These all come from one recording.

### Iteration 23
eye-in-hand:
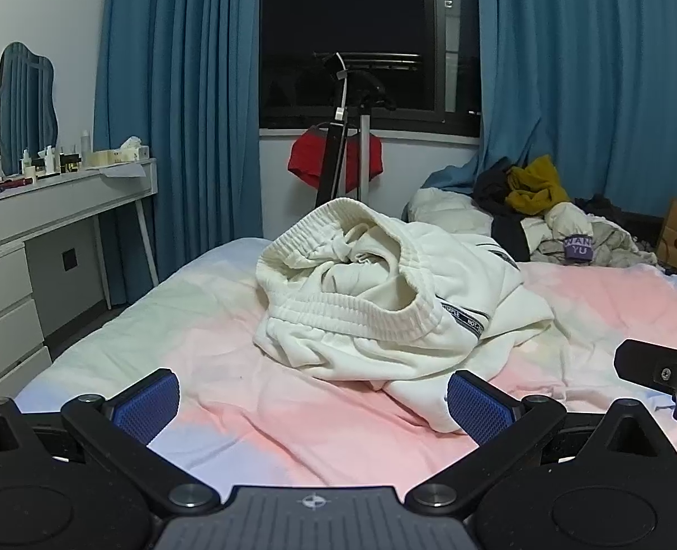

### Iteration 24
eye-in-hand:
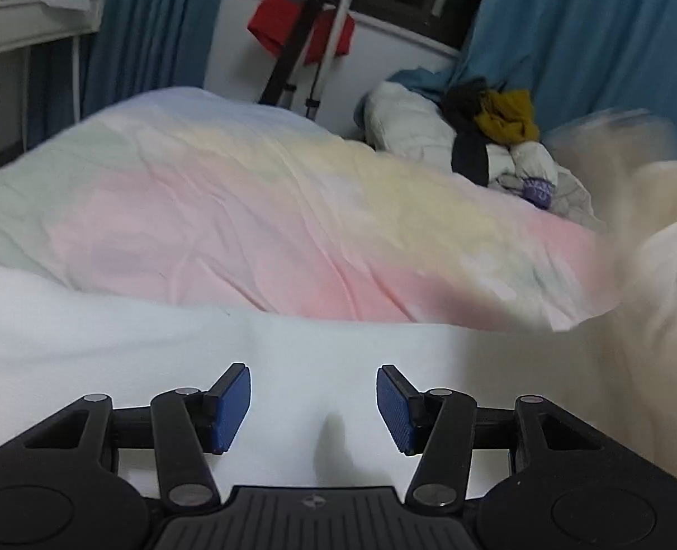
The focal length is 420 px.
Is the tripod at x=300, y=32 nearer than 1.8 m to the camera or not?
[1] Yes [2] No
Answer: 1
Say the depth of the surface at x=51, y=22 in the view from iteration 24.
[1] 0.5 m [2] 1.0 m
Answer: 2
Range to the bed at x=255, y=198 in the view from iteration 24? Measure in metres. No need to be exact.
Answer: 0.4 m
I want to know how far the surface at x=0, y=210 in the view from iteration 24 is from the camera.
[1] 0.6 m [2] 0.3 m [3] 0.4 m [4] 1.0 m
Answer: 2
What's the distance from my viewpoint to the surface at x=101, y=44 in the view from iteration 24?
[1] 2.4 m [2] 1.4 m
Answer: 2
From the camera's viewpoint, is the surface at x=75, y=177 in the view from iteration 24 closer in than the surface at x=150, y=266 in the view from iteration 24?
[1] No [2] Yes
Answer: 1
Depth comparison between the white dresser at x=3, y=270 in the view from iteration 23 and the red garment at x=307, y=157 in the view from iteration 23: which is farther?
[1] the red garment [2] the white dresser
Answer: 1
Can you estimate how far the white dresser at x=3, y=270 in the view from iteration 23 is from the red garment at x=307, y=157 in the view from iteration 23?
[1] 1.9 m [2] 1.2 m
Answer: 2
